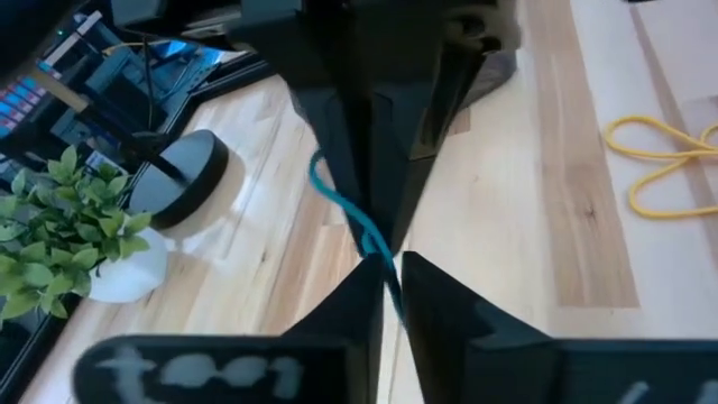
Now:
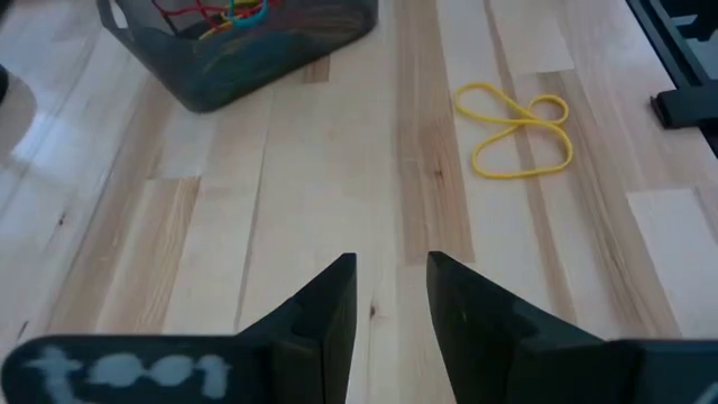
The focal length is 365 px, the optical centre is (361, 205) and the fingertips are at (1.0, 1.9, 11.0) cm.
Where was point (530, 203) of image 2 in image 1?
[710, 243]
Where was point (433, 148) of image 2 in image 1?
[583, 188]
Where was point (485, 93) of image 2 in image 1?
[643, 127]
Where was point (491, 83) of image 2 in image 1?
[651, 115]
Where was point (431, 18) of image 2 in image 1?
[574, 55]
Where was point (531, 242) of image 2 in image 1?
[714, 289]
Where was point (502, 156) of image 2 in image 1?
[668, 193]
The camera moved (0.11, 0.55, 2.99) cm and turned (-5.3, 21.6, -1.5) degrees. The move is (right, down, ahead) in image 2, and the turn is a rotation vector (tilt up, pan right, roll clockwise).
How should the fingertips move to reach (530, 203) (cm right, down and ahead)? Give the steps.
Match in image 1: (710, 243)
Lens distortion: small, but the point shifts too little to triangulate reliably
Depth ~ 21.0 cm
Right of the camera = (x - centre x) * depth / focal length = (530 - 361) * 21.0 / 365 = 9.7 cm
Down from the camera = (y - centre y) * depth / focal length = (203 - 205) * 21.0 / 365 = -0.1 cm
From the fingertips = (right, down, depth) - fingertips = (9.7, -0.1, 21.0) - (1.0, 1.9, 11.0) = (8.7, -2.0, 10.0) cm
Between the fingers? no
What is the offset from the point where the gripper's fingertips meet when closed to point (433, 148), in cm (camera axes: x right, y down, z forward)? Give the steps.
Match in image 1: (583, 188)
Lens distortion: small
With the camera's turn undone = (583, 188) rotated by (5.3, -21.6, 1.5) degrees = (425, 162)
Parallax in y = 162 - 148 = 14 px
Pixels from centre = 162 - 205 = -43 px
Depth = (focal length * move down - pixels from centre * move ahead) / parallax = (365 * 0.55 - (-43) * 2.99) / 14 = (200.75 - (-128.57)) / 14 = 329.32 / 14 = 23.5 cm
Right of the camera = (x - centre x) * depth / focal length = (433 - 361) * 23.5 / 365 = 4.6 cm
Down from the camera = (y - centre y) * depth / focal length = (148 - 205) * 23.5 / 365 = -3.7 cm
From the fingertips = (right, down, depth) - fingertips = (4.6, -3.7, 23.5) - (1.0, 1.9, 11.0) = (3.6, -5.6, 12.5) cm
Between the fingers? no
